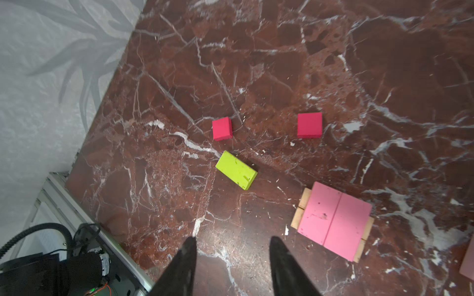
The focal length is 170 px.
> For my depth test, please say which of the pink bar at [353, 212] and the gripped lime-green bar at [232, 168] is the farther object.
The gripped lime-green bar
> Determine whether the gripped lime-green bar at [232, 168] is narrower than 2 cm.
No
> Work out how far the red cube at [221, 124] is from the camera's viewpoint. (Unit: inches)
11.0 in
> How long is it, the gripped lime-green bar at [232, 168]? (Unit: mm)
61 mm
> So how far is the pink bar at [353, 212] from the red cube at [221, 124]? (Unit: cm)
20.5 cm
